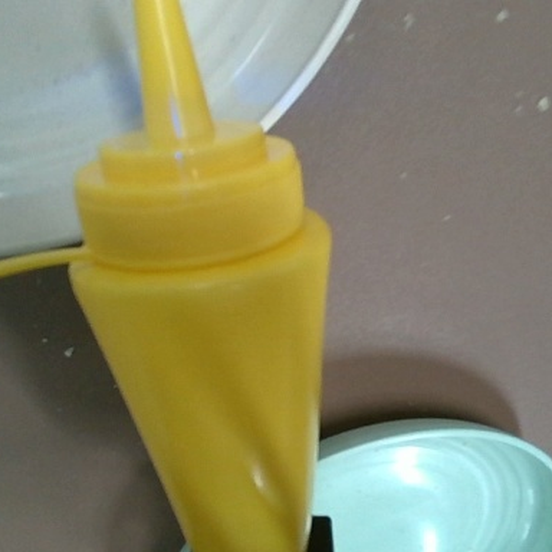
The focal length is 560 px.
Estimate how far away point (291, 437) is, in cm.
11.9
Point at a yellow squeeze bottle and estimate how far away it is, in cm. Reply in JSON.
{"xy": [199, 281], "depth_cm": 10.1}
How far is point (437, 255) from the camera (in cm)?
19.7
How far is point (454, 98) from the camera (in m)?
0.168
